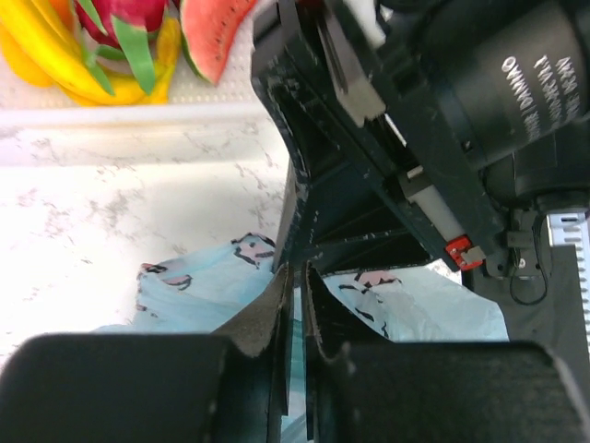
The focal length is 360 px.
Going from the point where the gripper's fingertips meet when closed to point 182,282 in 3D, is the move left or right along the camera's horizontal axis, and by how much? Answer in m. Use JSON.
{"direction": "left", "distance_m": 0.060}

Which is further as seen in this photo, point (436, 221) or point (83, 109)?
point (83, 109)

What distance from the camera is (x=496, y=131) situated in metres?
0.10

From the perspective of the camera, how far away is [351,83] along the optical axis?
8.5 cm

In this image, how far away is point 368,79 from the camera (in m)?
0.08

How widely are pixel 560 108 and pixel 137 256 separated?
0.39m

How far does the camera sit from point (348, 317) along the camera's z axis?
90mm

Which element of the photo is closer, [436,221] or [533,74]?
[533,74]

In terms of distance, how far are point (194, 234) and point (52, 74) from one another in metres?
0.20

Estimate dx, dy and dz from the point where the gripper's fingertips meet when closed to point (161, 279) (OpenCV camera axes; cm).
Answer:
(-7.0, 1.0, 3.6)

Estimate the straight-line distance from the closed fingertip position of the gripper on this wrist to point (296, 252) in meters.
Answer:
0.01

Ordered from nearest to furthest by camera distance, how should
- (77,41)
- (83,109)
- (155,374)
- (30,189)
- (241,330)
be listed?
(155,374) → (241,330) → (83,109) → (77,41) → (30,189)

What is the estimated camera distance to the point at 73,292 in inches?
15.19

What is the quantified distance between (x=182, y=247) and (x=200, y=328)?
23.0 cm

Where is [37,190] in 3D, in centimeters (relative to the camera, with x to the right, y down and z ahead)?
(-29.4, -3.6, 39.9)

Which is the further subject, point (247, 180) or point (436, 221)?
point (247, 180)

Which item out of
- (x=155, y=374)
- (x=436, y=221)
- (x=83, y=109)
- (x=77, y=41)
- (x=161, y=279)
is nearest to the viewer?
(x=155, y=374)

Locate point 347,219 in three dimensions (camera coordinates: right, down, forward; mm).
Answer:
(19, -1, 145)

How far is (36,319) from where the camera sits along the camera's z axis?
38.3cm

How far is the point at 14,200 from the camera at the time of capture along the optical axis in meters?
0.40

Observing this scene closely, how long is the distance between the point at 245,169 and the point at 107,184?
15.5 cm

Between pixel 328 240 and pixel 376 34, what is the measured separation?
8.7cm

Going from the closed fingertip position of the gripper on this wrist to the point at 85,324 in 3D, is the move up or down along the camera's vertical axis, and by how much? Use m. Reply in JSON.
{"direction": "down", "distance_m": 0.090}

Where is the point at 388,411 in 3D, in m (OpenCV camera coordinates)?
(0.007, 0.016, 0.030)

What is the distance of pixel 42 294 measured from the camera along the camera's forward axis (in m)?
0.39

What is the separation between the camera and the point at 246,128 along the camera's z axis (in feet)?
1.33

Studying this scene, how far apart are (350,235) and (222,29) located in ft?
1.13
